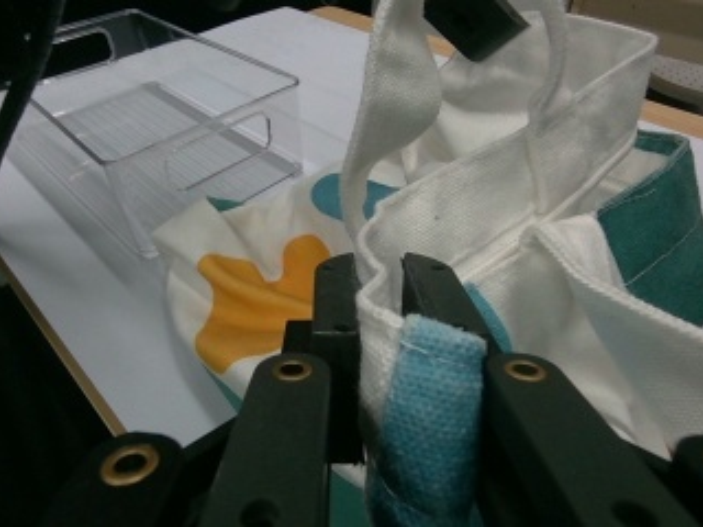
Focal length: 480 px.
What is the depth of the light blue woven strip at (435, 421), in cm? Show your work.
Physical size ≈ 1.5 cm
Endpoints: (380, 420), (479, 422)
Size in the image = √((479 − 380)² + (422 − 420)²) = 99 px
Distance = focal length × physical size ÷ size in the image = 480 × 1.5 ÷ 99 = 7.3 cm
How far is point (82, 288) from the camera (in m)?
0.310
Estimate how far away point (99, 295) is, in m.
0.305
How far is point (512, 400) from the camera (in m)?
0.064
